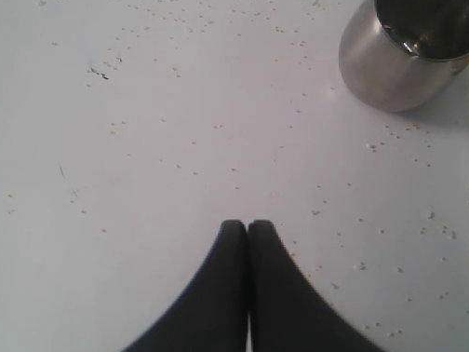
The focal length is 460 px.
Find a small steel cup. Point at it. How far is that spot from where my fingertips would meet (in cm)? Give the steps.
Where the fingertips would meet: pixel (246, 254), depth: about 12.0 cm
Small steel cup: pixel (420, 26), depth: about 29.5 cm
Forward = object depth - fingertip depth = 29.5 - 12.0 = 17.5 cm
Right of the fingertips: about 11.4 cm
Down from the fingertips: about -9.9 cm
Distance = sqrt(forward^2 + right^2 + down^2) = sqrt(17.5^2 + 11.4^2 + (-9.9)^2) = 23.1 cm
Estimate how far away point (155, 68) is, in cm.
30.6
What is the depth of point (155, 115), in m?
0.294
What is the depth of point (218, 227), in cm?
27.0
